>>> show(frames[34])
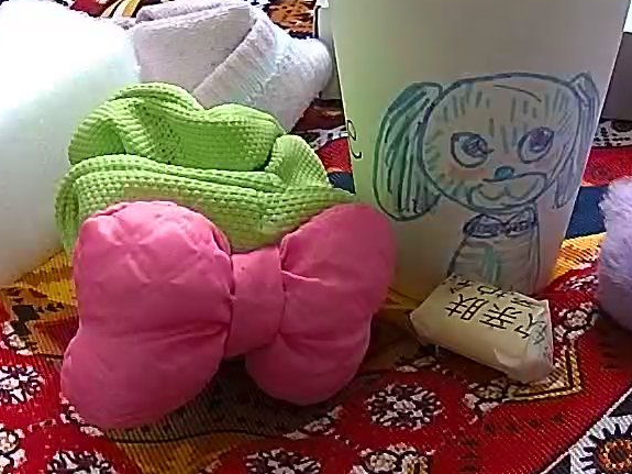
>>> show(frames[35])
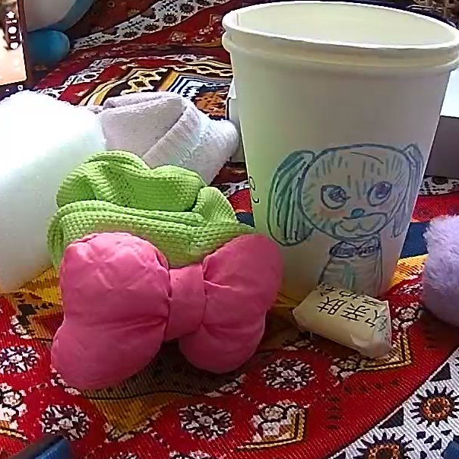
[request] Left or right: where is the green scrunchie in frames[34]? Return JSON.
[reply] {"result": "left"}
